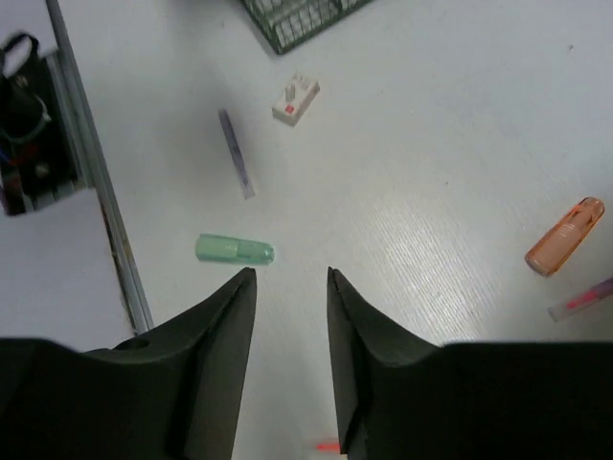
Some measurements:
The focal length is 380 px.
Input: Swinging the camera to the left, is the purple pen at (x=558, y=310) lost from view later or earlier than the middle of the current shot?
Output: earlier
Input: If the grey-purple pen at (x=226, y=125) slid steadily rightward across the picture while the purple pen at (x=558, y=310) stayed put, would their side-to-side gap shrink at first?
Output: yes
Input: Which has less clearance from the photo's bottom edge, the grey-purple pen at (x=226, y=125) or the purple pen at (x=558, y=310)?
Output: the purple pen
